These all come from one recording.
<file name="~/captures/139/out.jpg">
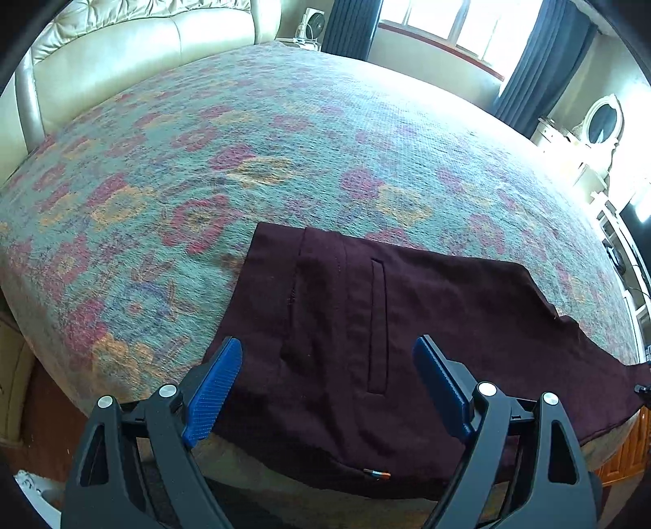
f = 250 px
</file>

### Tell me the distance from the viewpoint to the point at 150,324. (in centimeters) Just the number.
15.8

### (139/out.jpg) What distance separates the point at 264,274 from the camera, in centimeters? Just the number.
17.7

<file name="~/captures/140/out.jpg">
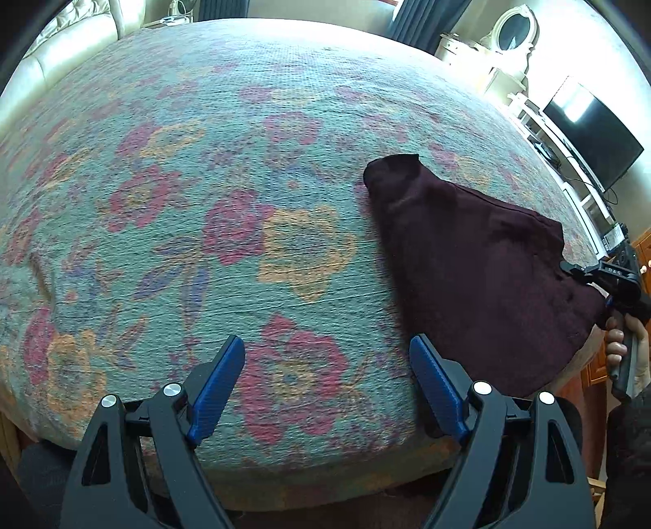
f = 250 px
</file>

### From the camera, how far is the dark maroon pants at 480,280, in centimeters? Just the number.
19.2

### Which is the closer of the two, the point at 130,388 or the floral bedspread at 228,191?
point at 130,388

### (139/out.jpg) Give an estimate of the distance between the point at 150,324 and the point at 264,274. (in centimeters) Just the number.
10.2

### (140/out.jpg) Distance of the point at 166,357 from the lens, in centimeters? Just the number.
12.5

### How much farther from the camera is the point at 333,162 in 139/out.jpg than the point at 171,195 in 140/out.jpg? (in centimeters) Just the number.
13.3

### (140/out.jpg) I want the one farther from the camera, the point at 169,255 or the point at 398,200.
point at 398,200

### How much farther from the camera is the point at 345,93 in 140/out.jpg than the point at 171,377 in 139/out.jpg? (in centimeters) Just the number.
18.9

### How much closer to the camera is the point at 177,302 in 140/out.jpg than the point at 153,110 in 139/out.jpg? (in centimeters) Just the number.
21.0

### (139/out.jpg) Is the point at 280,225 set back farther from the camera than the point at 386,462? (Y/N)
Y.

